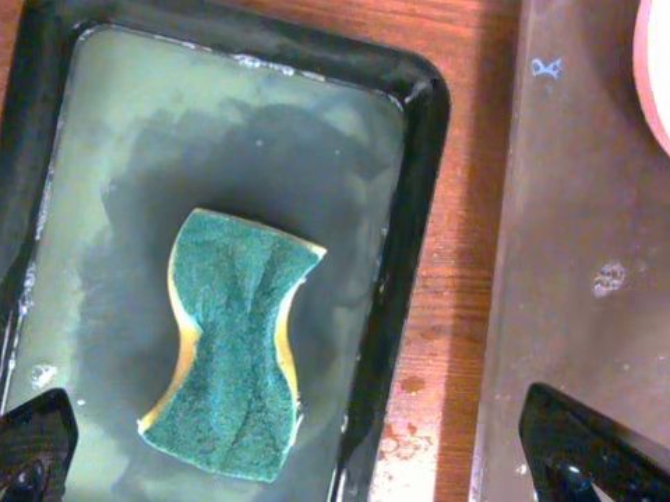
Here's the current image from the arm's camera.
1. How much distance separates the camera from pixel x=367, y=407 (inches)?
9.2 in
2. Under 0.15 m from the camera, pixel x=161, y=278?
no
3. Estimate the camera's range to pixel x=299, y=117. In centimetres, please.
23.6 cm
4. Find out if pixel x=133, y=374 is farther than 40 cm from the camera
no
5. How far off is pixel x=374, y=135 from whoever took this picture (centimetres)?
24.4 cm
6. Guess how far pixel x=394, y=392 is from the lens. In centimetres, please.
25.2 cm
